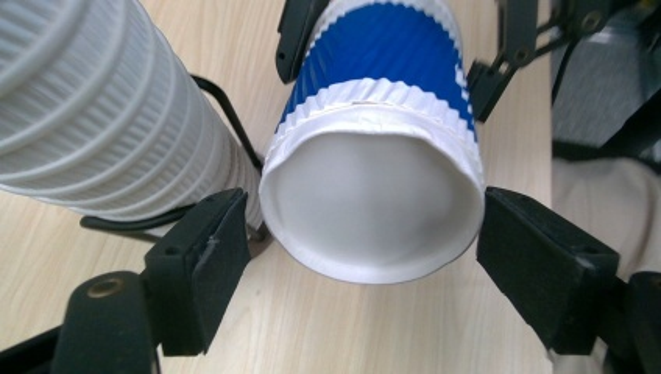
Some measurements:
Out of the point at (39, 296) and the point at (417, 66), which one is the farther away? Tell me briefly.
That's the point at (39, 296).

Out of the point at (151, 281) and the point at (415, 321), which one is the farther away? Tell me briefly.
That's the point at (415, 321).

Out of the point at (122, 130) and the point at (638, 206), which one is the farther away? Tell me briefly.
That's the point at (638, 206).

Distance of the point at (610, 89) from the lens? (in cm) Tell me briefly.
105.7cm.

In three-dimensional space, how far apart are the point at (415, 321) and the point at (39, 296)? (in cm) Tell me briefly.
The distance is about 30.2cm.

